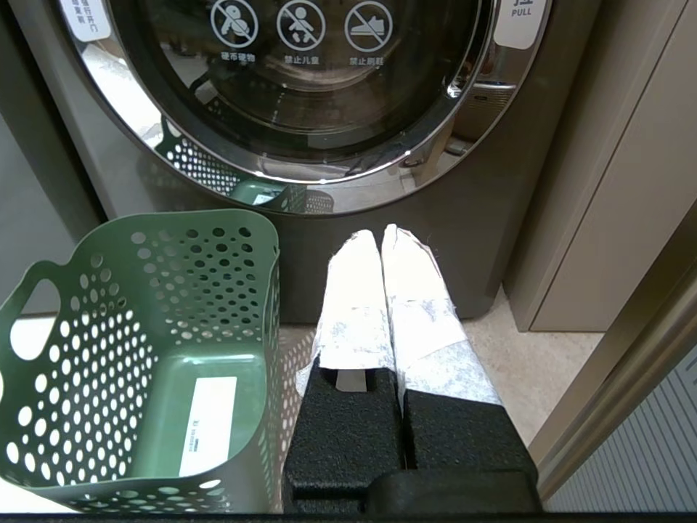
How far is the laundry basket at (93, 305) from me, looking through this camera (cm)? Don't guess: give N/A if it isn't shown. Answer: 63.9
Could you check if the surface at (19, 118) is closer to the camera than 200 centimeters? Yes or no? Answer: Yes
Find the distance between the surface at (157, 435) and the surface at (223, 372). Give it in cm. Answer: 14.6
